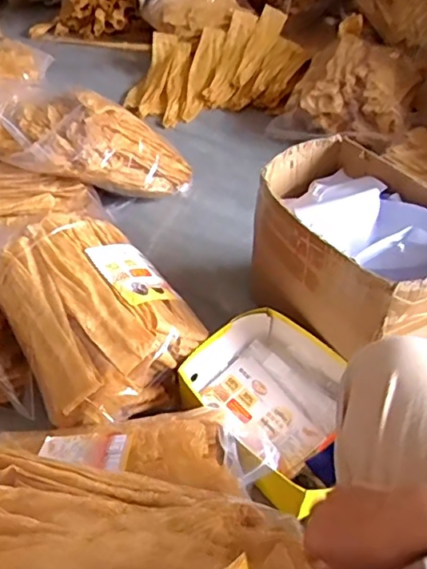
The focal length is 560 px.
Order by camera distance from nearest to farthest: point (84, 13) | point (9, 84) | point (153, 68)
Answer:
point (9, 84) < point (153, 68) < point (84, 13)

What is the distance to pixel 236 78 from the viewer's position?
167.5cm

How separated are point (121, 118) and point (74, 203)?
0.742 feet

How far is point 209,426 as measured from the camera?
818 millimetres

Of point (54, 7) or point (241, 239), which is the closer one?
point (241, 239)

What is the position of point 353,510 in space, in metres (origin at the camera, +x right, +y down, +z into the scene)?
(0.110, 0.177, 0.434)

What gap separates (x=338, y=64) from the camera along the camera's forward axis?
58.16 inches

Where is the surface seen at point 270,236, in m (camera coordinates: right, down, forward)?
(0.095, -0.080, 0.967)

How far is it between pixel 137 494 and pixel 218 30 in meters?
1.54

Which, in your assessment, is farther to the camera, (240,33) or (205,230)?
(240,33)

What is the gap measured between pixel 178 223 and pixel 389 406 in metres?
0.86

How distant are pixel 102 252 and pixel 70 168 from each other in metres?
0.30

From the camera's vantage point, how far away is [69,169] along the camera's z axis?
1.15 meters

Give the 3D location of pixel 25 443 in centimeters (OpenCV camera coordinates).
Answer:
(-27.9, 23.6, 79.7)

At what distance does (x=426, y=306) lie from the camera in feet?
2.73

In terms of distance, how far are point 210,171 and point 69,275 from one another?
67.7 centimetres

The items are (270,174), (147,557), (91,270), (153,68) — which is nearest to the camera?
(147,557)

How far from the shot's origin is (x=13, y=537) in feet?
1.80

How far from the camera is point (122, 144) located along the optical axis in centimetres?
122.3

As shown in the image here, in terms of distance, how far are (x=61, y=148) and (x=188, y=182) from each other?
345 mm

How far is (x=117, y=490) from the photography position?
1.919 feet

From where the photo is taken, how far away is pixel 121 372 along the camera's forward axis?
2.682 feet

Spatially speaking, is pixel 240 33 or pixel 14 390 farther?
pixel 240 33
